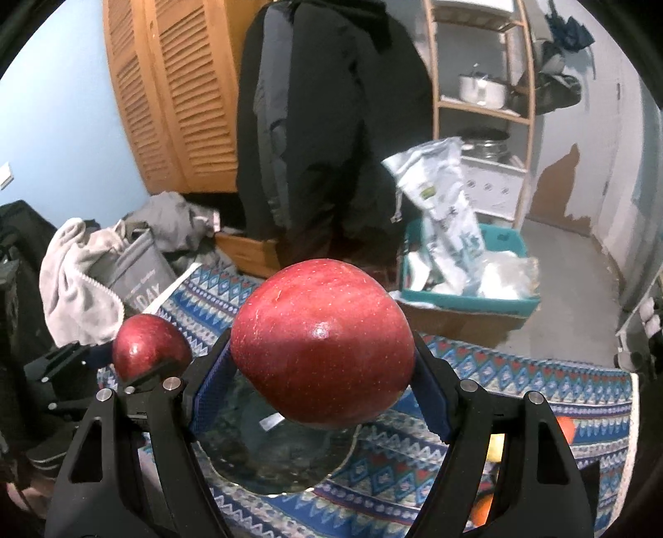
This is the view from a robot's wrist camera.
Give me the depth of point (398,337).
Answer:
8.6 centimetres
please estimate depth for point (373,435)
Answer:
28.1 centimetres
Next: point (432,63) or point (119,154), which is closer to the camera?
Answer:
point (432,63)
